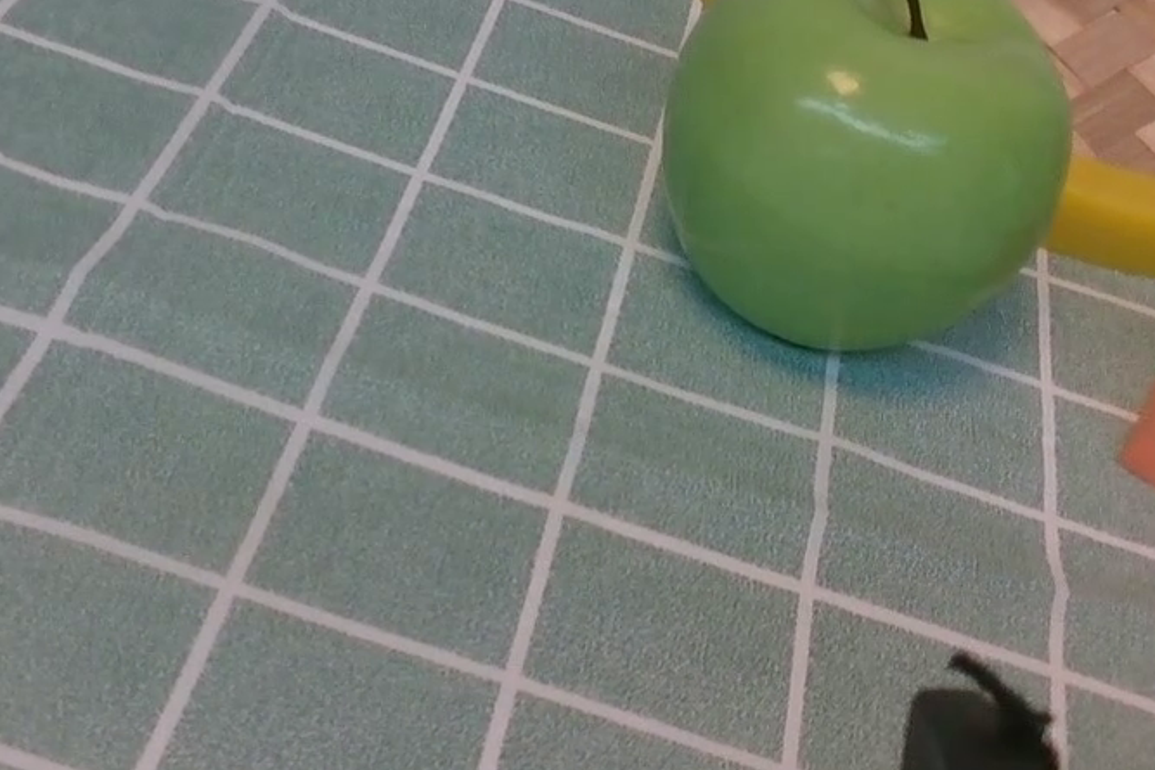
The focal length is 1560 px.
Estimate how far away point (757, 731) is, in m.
0.260
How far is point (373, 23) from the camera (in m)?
0.368
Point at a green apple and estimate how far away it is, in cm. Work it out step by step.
Location: (870, 118)
Edge pixels: (666, 105), (1061, 190)
Apparent span = √((1061 − 666)² + (190 − 105)²) = 404 px
Real span ≈ 7.7 cm
Distance = focal length × real span / apparent span = 1560 × 7.7 / 404 = 29.7 cm
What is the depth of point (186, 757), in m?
0.231
